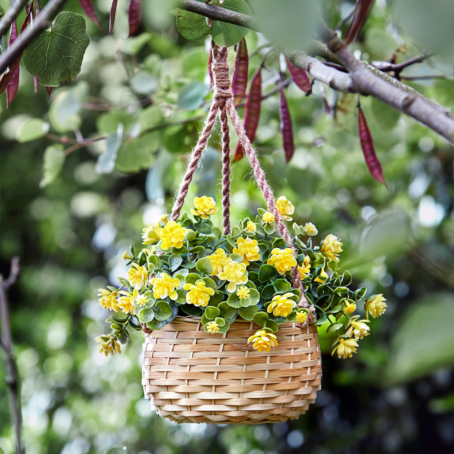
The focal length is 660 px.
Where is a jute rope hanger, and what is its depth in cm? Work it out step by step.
Position in the image: (259, 174)
Endpoints: (211, 40), (302, 326)
Apparent size = sqrt((302 - 211)^2 + (326 - 40)^2) = 300 px
Physical size ≈ 29.9 cm
Distance from the camera = focal length * physical size / apparent size = 660 * 29.9 / 300 = 65.8 cm
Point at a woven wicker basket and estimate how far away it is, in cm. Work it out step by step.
Position in the image: (229, 374)
Endpoints: (142, 371), (320, 375)
Apparent size = sqrt((320 - 142)^2 + (375 - 371)^2) = 178 px
Physical size ≈ 16.6 cm
Distance from the camera = focal length * physical size / apparent size = 660 * 16.6 / 178 = 61.6 cm
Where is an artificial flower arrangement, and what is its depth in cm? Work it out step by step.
Position in the image: (234, 279)
Endpoints: (101, 288), (382, 295)
Apparent size = sqrt((382 - 101)^2 + (295 - 288)^2) = 281 px
Physical size ≈ 27.3 cm
Distance from the camera = focal length * physical size / apparent size = 660 * 27.3 / 281 = 64.1 cm
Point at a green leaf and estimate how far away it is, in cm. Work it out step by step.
Position in the image: (57, 50)
Endpoints: (38, 80), (82, 16)
Apparent size = sqrt((82 - 38)^2 + (80 - 16)^2) = 78 px
Physical size ≈ 7.1 cm
Distance from the camera = focal length * physical size / apparent size = 660 * 7.1 / 78 = 60.1 cm
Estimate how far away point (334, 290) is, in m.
0.65
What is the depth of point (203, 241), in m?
0.66
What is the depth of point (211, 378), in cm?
60.5
